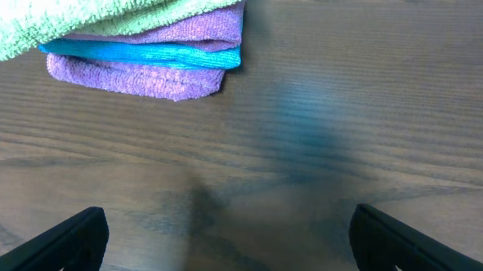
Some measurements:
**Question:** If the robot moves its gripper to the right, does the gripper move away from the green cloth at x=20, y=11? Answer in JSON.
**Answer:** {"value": true}

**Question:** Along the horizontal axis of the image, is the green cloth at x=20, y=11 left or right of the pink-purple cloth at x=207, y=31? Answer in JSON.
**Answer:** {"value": "left"}

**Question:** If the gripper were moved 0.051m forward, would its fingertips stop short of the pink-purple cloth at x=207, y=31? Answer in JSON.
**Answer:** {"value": true}

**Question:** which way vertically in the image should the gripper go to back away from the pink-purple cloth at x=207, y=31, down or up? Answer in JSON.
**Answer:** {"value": "down"}

